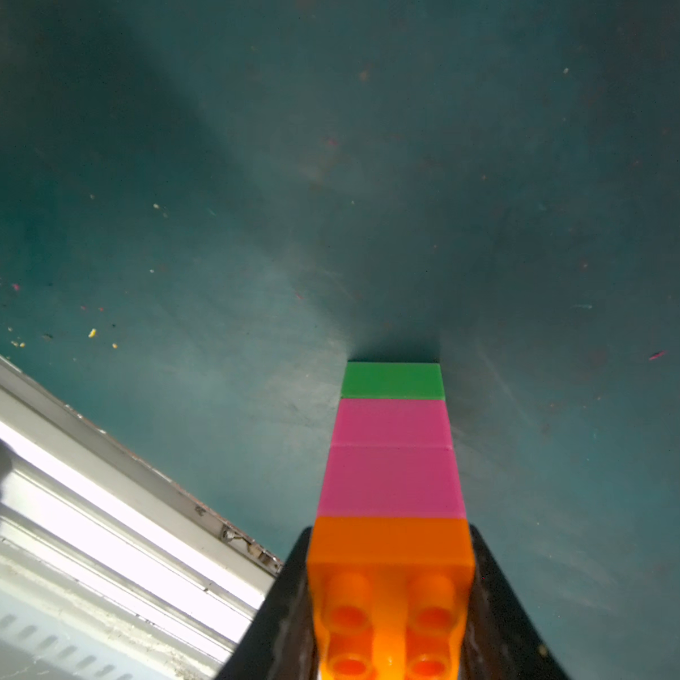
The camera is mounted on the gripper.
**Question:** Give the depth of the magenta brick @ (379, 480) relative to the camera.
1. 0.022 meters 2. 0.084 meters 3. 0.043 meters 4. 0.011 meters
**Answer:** 2

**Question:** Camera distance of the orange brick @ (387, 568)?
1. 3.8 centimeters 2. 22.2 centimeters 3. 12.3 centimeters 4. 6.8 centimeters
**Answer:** 4

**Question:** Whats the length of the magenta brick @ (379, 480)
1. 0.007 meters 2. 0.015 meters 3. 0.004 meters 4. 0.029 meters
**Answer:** 4

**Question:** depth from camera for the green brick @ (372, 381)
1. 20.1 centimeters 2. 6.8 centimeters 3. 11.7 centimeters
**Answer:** 3

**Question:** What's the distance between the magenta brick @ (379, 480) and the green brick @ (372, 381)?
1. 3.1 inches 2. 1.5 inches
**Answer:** 2

